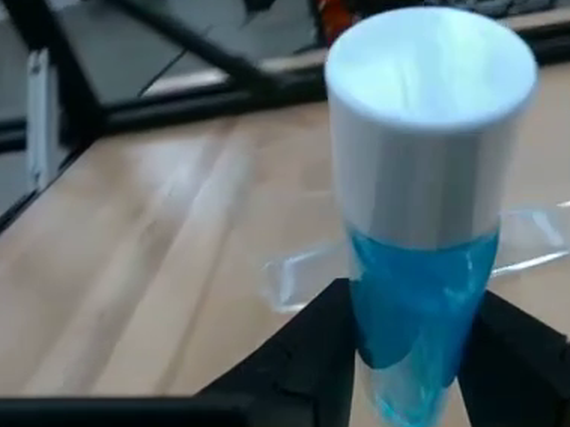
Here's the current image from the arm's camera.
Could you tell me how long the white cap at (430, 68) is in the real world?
about 27 mm
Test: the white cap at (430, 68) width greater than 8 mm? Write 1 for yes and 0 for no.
1
